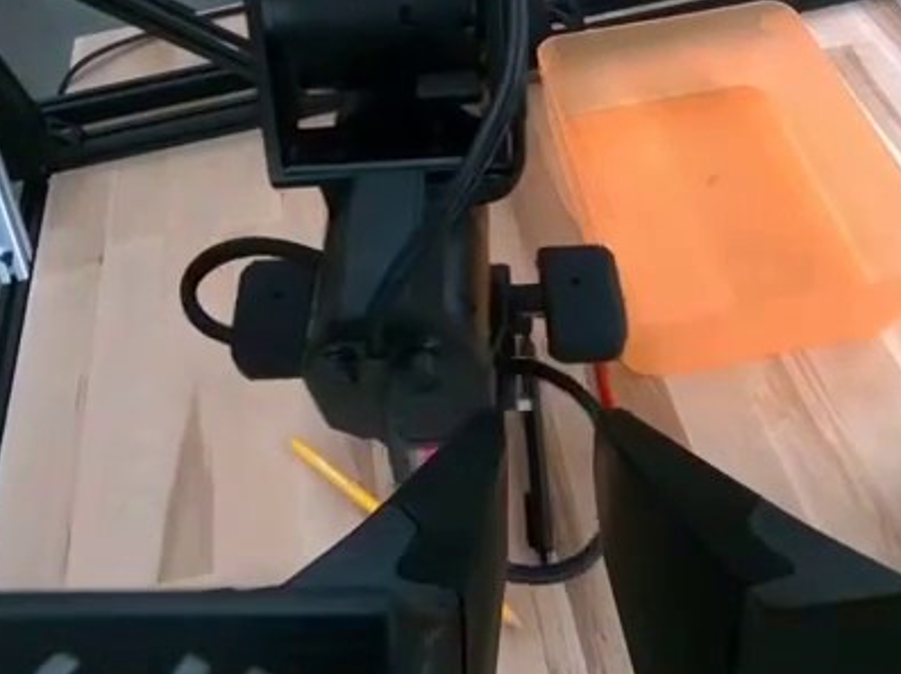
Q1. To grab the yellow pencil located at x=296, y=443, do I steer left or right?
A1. Left, as far as I can tell.

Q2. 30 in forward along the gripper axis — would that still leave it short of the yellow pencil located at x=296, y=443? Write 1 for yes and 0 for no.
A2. 0

